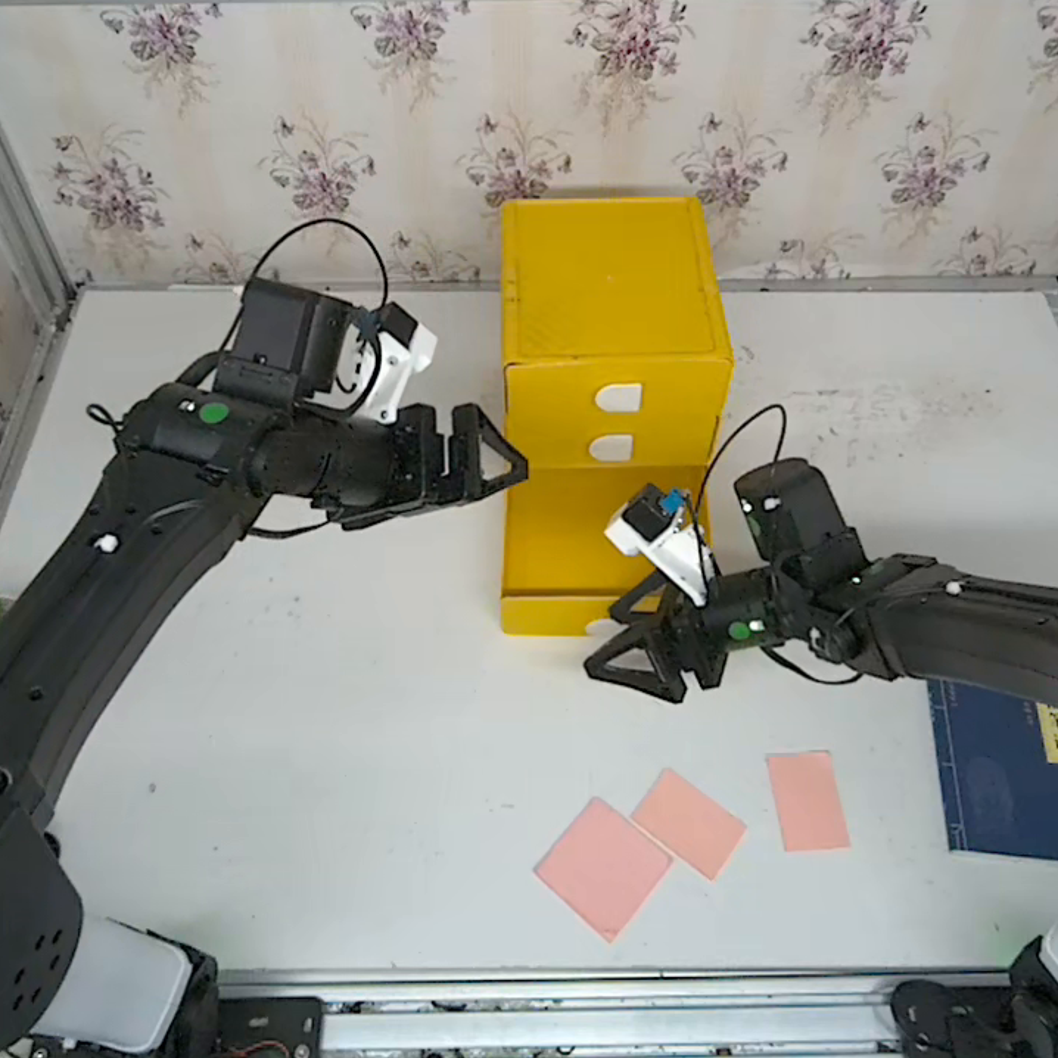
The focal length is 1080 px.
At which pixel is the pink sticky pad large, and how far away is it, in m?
(607, 868), 0.838 m
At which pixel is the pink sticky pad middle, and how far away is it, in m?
(699, 830), 0.863 m
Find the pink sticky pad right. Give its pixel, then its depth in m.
(808, 805), 0.868 m
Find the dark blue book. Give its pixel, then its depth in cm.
(1005, 796), 86.0 cm
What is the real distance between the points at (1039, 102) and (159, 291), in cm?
97.9
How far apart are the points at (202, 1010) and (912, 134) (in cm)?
100.7
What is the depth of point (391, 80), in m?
1.077
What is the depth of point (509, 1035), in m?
0.764
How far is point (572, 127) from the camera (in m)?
1.114
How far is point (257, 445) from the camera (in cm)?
56.7
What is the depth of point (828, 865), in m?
0.836
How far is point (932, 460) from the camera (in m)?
1.095
